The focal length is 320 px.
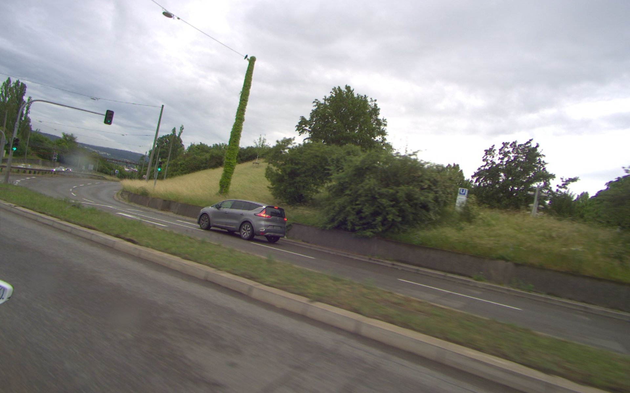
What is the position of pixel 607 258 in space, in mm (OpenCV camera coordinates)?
(9796, 1726, 10904)

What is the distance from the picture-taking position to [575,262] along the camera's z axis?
1076cm

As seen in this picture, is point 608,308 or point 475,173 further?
point 475,173

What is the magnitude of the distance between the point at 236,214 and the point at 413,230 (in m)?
8.18

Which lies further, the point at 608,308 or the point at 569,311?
the point at 608,308

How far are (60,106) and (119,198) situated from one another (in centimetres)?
1369

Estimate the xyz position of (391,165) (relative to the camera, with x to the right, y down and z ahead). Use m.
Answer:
(3.37, -1.71, 14.49)

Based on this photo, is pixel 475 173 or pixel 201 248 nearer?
pixel 201 248

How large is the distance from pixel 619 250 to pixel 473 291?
20.0ft

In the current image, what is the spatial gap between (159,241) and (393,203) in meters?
8.99

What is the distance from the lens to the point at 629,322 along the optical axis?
8.81 meters

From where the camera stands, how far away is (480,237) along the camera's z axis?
12883mm

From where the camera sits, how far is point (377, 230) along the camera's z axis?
13706mm

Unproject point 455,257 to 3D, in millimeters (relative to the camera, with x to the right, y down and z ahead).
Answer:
(5345, 1925, 12400)

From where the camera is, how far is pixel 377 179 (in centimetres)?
1456

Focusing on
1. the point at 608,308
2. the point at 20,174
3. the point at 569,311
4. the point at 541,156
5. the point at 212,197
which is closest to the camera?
the point at 569,311

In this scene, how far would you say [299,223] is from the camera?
16865 millimetres

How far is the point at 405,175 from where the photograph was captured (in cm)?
1710

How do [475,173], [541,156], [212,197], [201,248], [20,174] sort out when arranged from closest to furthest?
[201,248] < [212,197] < [20,174] < [541,156] < [475,173]

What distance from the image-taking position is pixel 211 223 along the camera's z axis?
1499cm

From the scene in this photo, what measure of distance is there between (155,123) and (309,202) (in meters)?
31.9

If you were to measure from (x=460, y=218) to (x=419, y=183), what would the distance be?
367 cm

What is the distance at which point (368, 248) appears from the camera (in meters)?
14.4
